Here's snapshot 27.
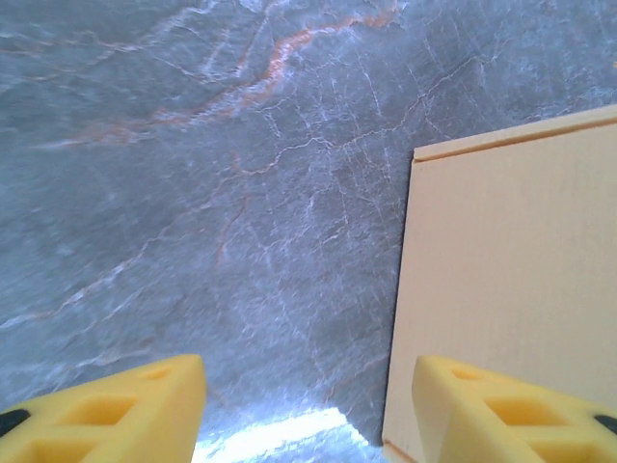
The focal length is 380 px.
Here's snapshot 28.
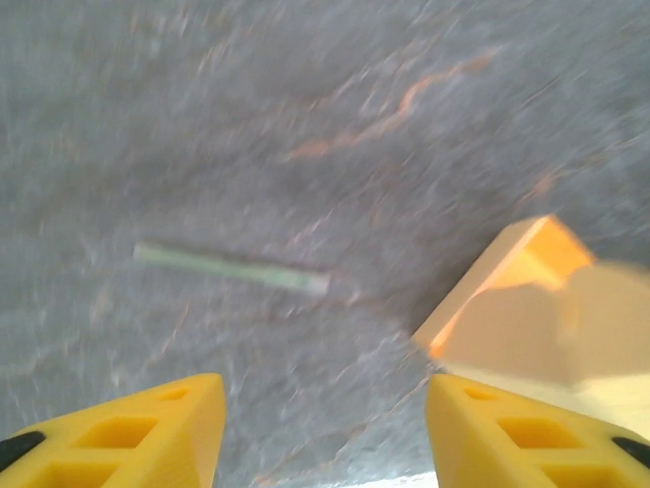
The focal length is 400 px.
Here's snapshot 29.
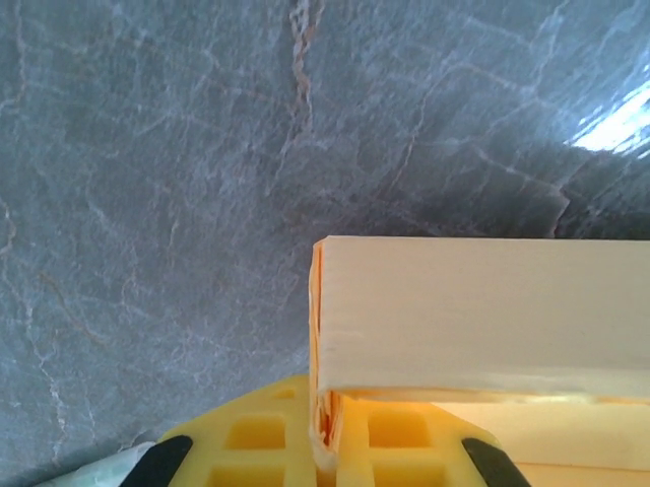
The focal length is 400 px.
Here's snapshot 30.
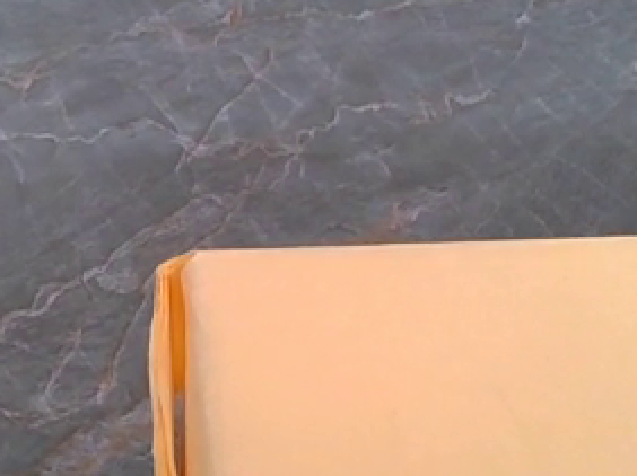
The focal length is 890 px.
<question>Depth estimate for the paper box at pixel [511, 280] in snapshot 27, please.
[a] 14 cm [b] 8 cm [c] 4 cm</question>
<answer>[a] 14 cm</answer>
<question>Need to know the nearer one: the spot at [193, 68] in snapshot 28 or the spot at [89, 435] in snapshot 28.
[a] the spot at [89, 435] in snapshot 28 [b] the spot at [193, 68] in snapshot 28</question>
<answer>[a] the spot at [89, 435] in snapshot 28</answer>
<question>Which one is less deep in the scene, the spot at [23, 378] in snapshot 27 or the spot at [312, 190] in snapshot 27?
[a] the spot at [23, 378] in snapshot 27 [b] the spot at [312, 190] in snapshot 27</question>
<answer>[a] the spot at [23, 378] in snapshot 27</answer>
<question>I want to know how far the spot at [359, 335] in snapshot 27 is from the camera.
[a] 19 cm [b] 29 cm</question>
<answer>[a] 19 cm</answer>
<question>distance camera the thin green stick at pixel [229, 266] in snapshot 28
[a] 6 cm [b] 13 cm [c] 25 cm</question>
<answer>[c] 25 cm</answer>
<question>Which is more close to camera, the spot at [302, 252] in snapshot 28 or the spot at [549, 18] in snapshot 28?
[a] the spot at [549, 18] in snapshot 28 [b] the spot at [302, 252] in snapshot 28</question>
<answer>[b] the spot at [302, 252] in snapshot 28</answer>
